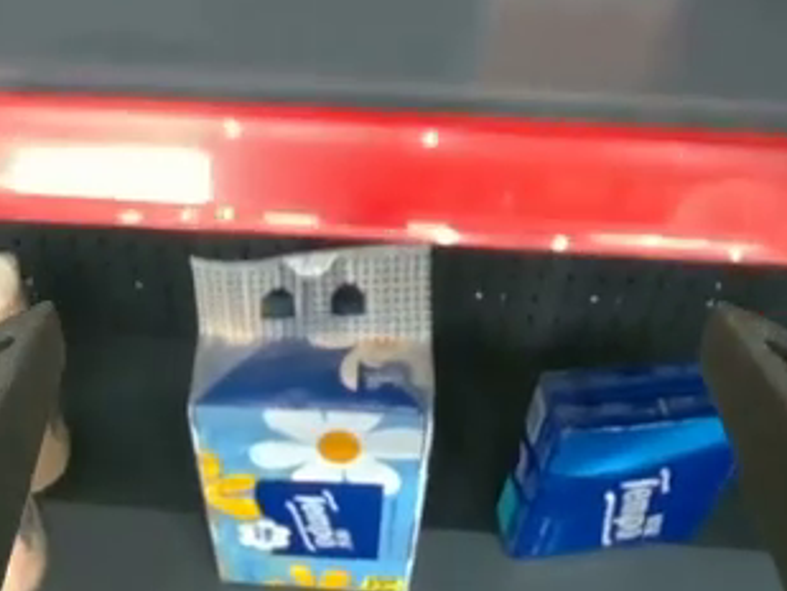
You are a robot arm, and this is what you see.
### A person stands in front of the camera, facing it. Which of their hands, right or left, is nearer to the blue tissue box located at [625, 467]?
left

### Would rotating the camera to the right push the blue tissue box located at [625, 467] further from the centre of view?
no

